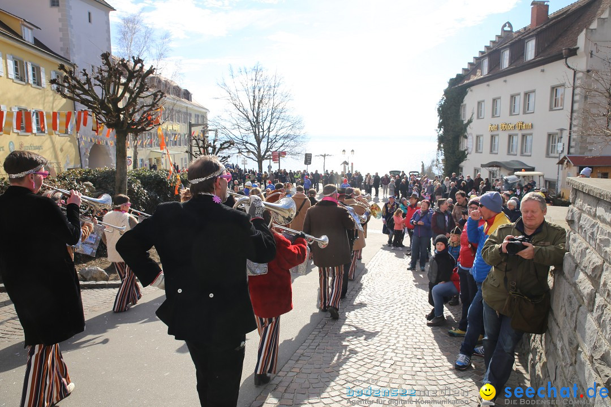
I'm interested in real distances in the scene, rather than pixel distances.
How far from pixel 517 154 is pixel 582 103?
6.63 metres

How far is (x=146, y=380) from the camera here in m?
4.02

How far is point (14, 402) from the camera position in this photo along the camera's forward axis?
11.8ft

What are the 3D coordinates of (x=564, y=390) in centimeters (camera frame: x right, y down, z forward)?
(185, 134, 282)

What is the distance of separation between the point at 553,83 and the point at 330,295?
25963mm

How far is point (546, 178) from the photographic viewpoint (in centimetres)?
2556

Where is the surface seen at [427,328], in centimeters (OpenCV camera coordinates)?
(171, 175, 552)

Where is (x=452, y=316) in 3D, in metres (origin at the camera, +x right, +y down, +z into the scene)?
(2.23, 1.71, 6.00)

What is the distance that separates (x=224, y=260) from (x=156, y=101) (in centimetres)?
1042

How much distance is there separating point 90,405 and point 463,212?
8.80 meters

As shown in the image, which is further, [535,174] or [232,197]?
[535,174]

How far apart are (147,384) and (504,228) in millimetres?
3802

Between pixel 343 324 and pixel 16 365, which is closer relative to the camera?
pixel 16 365

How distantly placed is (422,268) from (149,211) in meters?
8.42

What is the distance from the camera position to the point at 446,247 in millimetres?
5918

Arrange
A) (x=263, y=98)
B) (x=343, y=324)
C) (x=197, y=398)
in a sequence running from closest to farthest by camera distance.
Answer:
(x=197, y=398), (x=343, y=324), (x=263, y=98)

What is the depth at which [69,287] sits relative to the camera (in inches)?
134

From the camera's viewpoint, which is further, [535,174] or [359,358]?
[535,174]

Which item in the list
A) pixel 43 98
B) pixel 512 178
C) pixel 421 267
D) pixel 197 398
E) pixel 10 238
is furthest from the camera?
pixel 43 98

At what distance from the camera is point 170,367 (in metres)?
4.30

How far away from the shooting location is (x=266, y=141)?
140 feet

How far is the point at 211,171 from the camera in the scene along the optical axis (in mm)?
2633

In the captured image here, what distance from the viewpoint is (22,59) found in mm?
21781
